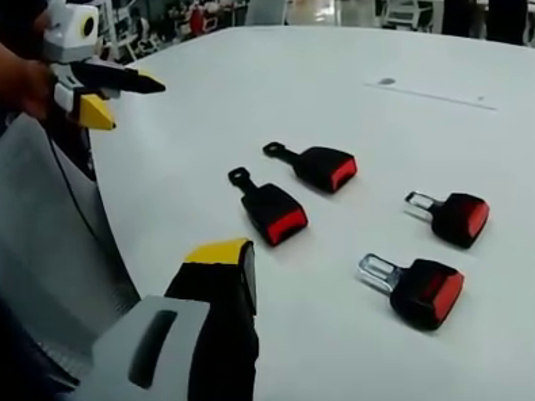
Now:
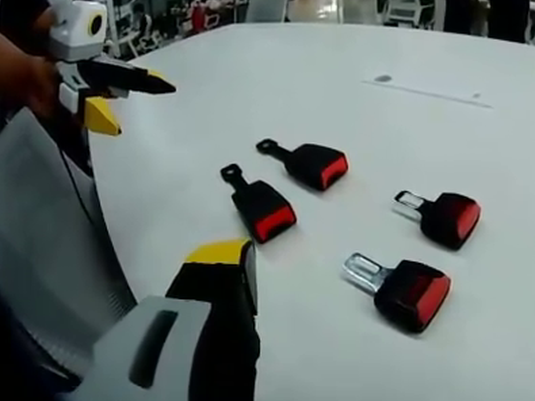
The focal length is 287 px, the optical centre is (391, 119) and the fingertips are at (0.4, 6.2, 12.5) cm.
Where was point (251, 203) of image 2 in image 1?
[261, 206]
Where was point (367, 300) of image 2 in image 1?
[383, 299]
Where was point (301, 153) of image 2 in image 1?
[309, 156]
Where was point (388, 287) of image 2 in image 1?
[403, 286]
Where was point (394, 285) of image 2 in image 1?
[410, 283]
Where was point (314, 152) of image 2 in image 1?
[323, 154]
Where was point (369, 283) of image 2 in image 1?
[384, 283]
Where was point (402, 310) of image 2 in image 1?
[419, 308]
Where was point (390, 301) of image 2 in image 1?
[407, 300]
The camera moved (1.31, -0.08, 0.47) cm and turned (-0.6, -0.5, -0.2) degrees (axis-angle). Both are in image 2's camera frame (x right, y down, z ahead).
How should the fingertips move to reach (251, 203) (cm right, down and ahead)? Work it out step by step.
Match in image 1: (261, 206)
Lens distortion: too large to triangulate
Estimated depth ≈ 27.2 cm
Right of the camera ≈ -15.0 cm
Down from the camera ≈ 9.0 cm
Offset = (right, down, depth) - fingertips = (-15.0, 9.0, 27.2) - (0.4, 6.2, 12.5) = (-15.4, 2.8, 14.7) cm
Is that point where the fingertips would close? no
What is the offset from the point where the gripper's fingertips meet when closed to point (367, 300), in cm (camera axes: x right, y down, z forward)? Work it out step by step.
Match in image 1: (383, 299)
Lens distortion: too large to triangulate
Estimated depth ≈ 21.0 cm
Right of the camera ≈ -2.0 cm
Down from the camera ≈ 15.5 cm
Offset = (right, down, depth) - fingertips = (-2.0, 15.5, 21.0) - (0.4, 6.2, 12.5) = (-2.4, 9.3, 8.5) cm
Is that point where the fingertips would close? no
